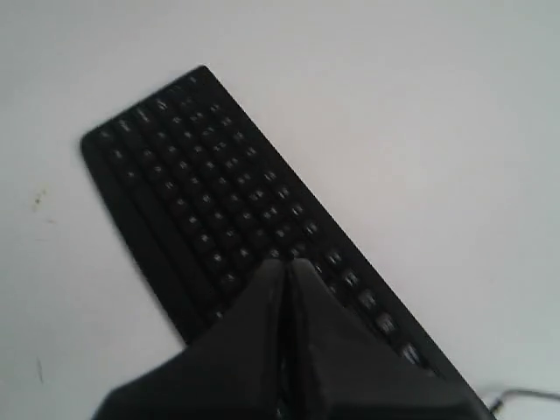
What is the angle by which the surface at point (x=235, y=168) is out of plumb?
around 89 deg
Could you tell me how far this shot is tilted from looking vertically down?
around 22 deg
